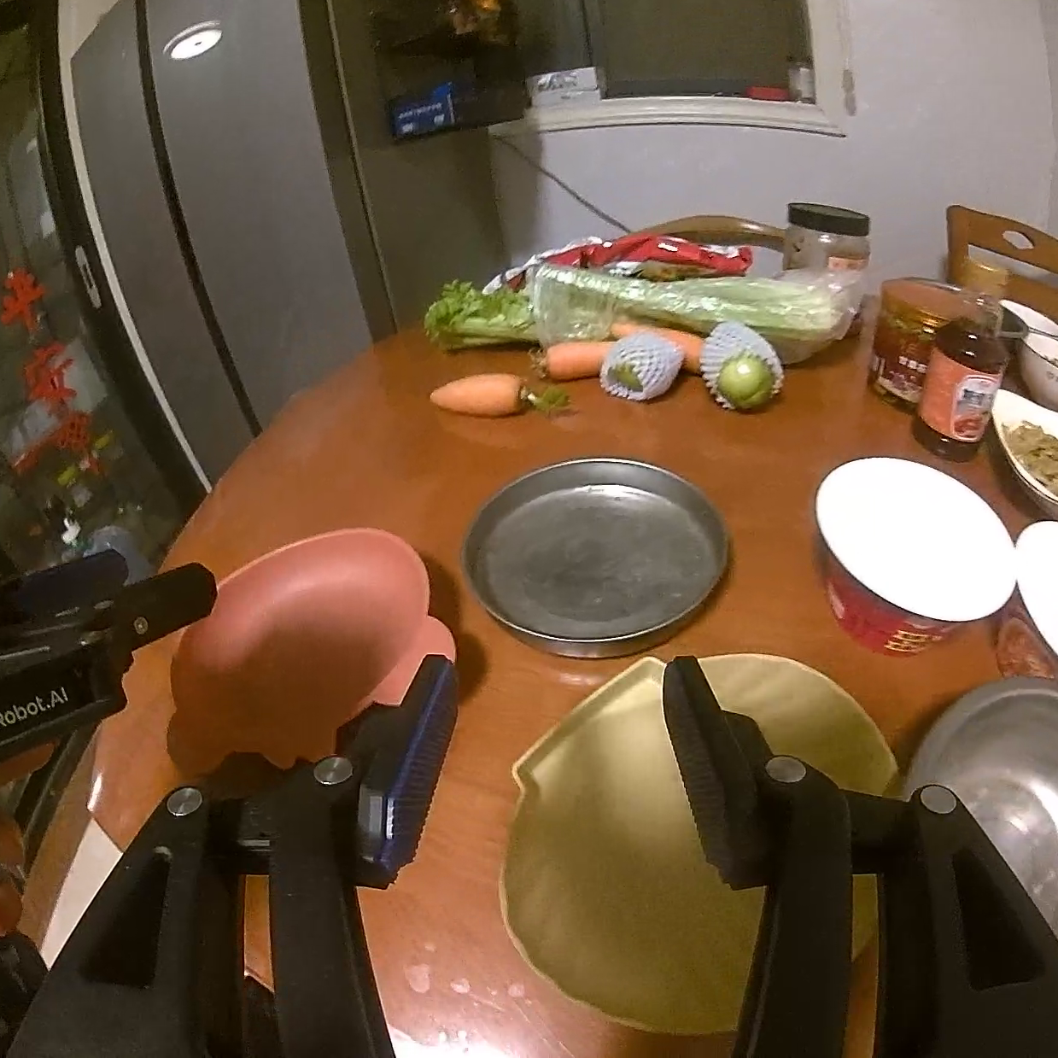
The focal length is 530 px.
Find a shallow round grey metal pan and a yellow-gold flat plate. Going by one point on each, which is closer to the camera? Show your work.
Shallow round grey metal pan: at (597, 559), depth ≈ 28.8 cm
Yellow-gold flat plate: at (644, 888), depth ≈ 15.7 cm
Comparison: 15.7 < 28.8
Closer: yellow-gold flat plate
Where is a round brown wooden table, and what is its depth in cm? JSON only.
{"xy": [371, 478], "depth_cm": 37.3}
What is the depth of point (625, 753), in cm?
19.6
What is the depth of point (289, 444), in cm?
43.2
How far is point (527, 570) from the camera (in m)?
0.286
